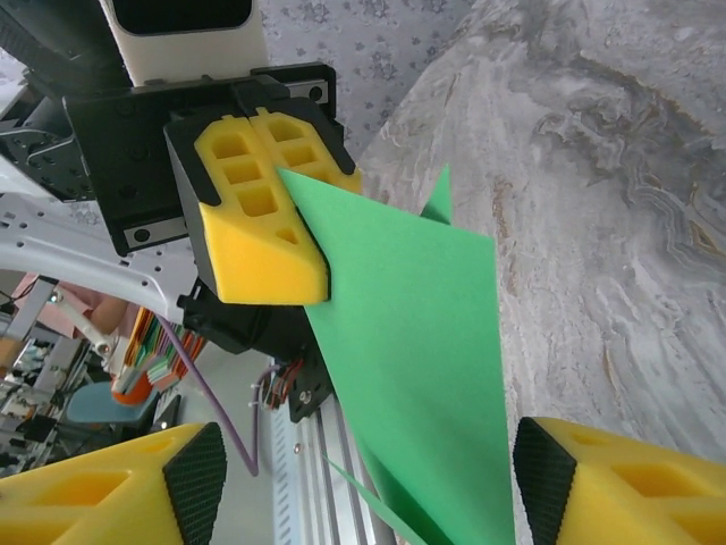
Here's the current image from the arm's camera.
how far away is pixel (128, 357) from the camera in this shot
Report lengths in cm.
95.7
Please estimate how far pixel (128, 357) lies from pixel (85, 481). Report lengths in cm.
101.3
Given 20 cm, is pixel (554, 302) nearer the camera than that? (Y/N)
N
